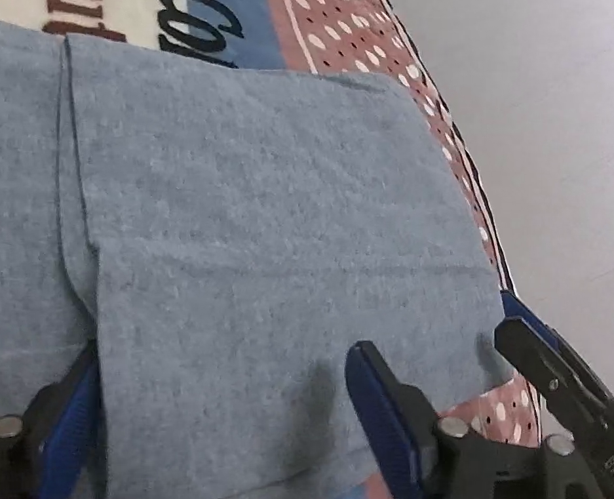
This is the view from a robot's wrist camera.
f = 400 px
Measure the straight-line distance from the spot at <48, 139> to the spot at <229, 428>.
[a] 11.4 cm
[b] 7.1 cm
a
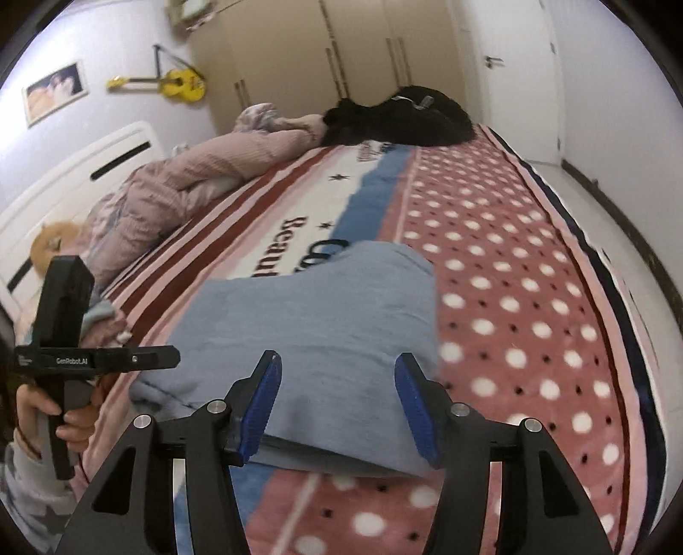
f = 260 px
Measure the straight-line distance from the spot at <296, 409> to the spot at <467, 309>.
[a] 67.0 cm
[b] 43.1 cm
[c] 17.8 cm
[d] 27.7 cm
c
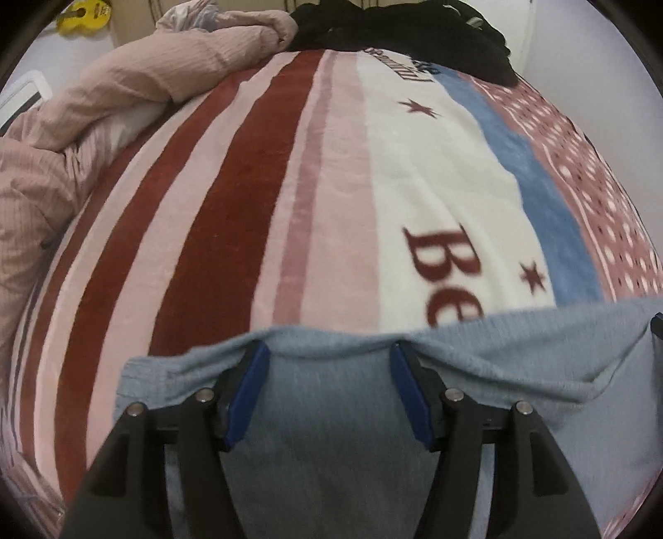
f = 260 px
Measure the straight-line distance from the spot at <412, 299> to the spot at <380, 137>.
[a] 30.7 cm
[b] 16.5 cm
b
